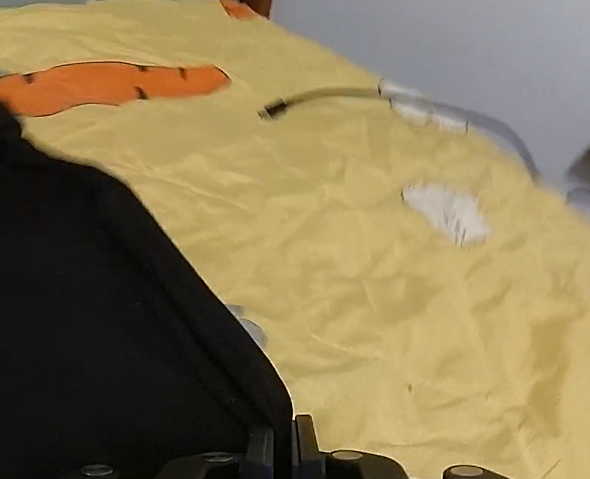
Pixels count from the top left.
- Is the surface at (589, 14) in front of the surface at (45, 53), as seen from the camera?
- no
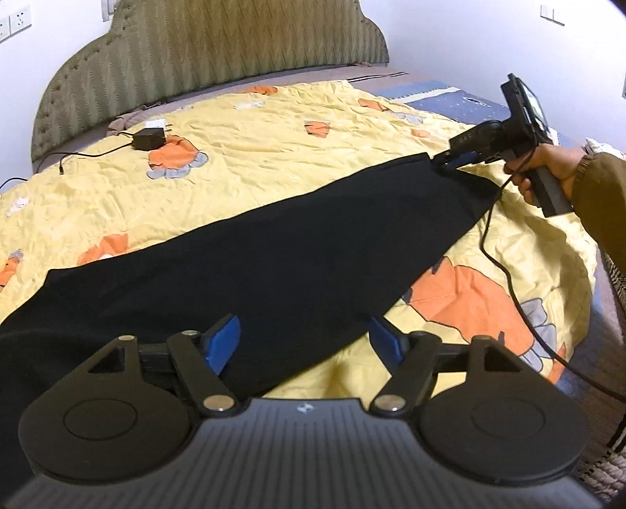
- Is the surface at (404, 330) in front of the surface at (385, 37), as seen from the camera?
- yes
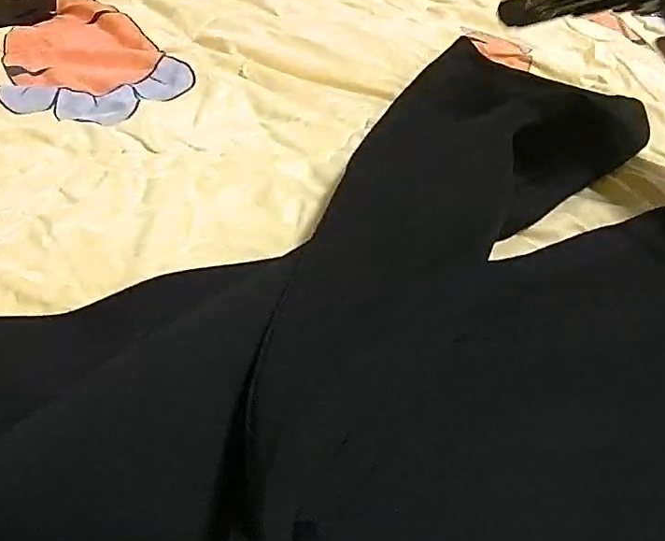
- Is the surface at (643, 416) in front of the surface at (17, 406), as seen from the camera?
- no
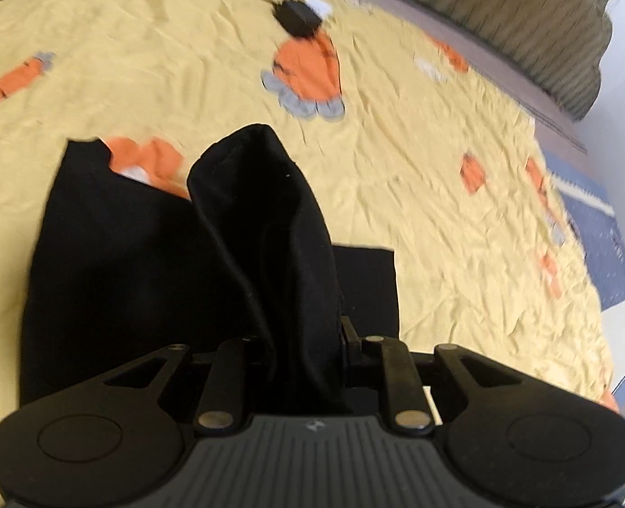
- Is the surface at (78, 475) in front of the surface at (562, 364), as seen from the camera?
- yes
